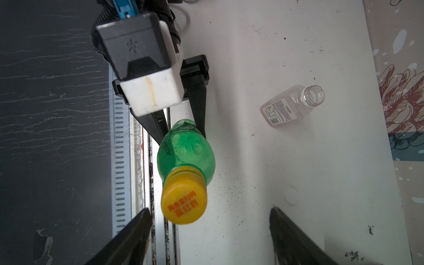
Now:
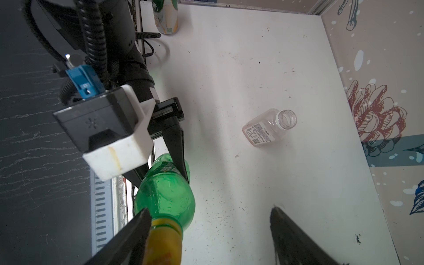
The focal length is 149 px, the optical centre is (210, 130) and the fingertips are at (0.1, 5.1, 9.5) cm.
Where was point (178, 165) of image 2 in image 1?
[200, 127]
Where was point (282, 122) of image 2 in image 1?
[308, 98]
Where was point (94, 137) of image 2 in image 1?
[133, 63]
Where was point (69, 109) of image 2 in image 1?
[112, 25]
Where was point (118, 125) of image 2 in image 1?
[158, 53]
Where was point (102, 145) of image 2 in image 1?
[139, 75]
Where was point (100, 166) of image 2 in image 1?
[136, 98]
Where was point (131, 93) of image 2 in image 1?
[167, 31]
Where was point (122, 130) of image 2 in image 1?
[161, 59]
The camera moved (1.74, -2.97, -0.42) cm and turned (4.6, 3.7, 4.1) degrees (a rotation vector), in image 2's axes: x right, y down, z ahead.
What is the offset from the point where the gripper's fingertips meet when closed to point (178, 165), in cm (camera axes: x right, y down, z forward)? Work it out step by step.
In image 1: (200, 127)
Lens distortion: small, but non-square pixels can throw off triangulation
Estimated depth ≈ 17.9 cm
Right of the camera ≈ -3.9 cm
Down from the camera ≈ 4.0 cm
From the fingertips = (right, down, depth) - fingertips = (-3.9, 4.0, 17.9) - (0.1, 5.1, 9.5) = (-4.0, -1.1, 8.4) cm
Between the fingers? no
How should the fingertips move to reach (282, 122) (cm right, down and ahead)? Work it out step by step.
In image 1: (308, 98)
Lens distortion: small, but non-square pixels can throw off triangulation
Estimated depth ≈ 29.4 cm
Right of the camera = (x - centre x) · depth / focal length = (282 - 210) · 29.4 / 149 = 14.2 cm
Down from the camera = (y - centre y) · depth / focal length = (122 - 130) · 29.4 / 149 = -1.6 cm
From the fingertips = (right, down, depth) - fingertips = (14.2, -1.6, 29.4) - (0.1, 5.1, 9.5) = (14.1, -6.7, 19.9) cm
Between the fingers? no
